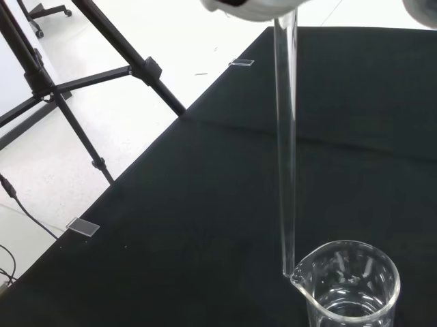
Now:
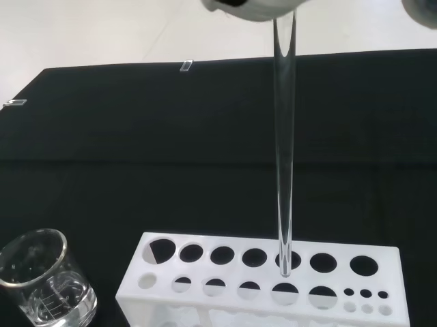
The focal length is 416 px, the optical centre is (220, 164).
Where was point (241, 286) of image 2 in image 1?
out of view
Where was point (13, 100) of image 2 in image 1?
[240, 59]
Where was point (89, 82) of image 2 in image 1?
[324, 47]
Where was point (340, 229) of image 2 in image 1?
out of view
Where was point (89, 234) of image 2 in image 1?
[361, 241]
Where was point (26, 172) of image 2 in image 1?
[267, 146]
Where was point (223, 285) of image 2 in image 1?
out of view
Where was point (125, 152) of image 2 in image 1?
[389, 141]
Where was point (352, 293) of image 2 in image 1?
out of view
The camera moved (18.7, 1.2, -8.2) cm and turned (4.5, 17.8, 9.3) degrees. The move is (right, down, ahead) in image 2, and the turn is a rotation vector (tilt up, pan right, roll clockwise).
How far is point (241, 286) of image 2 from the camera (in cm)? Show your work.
Match in image 1: out of view, so can't triangulate
Estimated depth ~ 34.1 cm
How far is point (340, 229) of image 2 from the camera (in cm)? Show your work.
Match in image 1: out of view, so can't triangulate
Estimated depth ~ 48.0 cm
